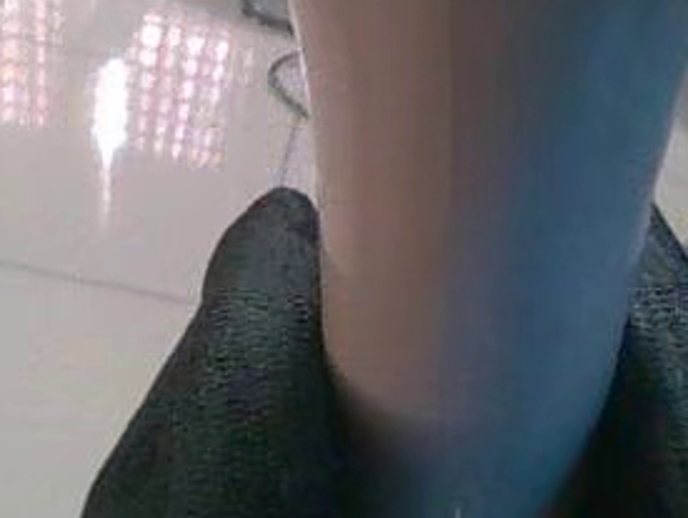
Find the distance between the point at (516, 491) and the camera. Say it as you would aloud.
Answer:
Three inches.
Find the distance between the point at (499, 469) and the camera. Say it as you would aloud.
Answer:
Three inches.
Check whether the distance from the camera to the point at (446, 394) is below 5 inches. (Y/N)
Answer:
Y.
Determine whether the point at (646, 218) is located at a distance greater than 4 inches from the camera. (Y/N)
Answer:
N.
